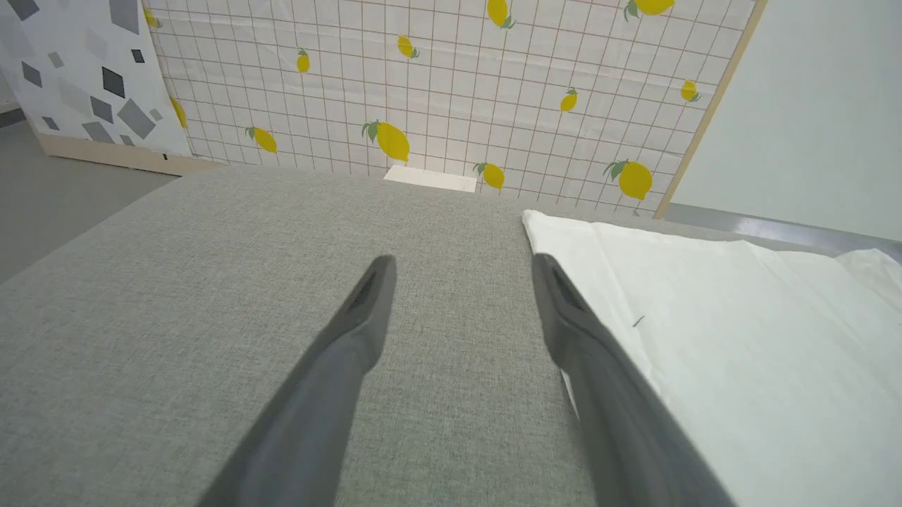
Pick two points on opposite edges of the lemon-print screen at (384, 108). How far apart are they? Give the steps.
Physical size ≈ 119.2 cm
Endpoints: (183, 108), (715, 108)
Size in the image = 715 - 183 = 532 px
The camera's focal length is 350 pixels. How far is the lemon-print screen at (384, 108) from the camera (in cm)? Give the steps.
Depth = focal length · physical size / size in the image = 350 · 119.2 / 532 = 78.4 cm
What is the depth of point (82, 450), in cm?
13.7
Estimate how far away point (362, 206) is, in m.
0.306
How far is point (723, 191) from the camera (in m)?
0.939
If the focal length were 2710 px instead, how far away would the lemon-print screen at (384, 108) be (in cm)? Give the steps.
Depth = focal length · physical size / size in the image = 2710 · 119.2 / 532 = 607.2 cm
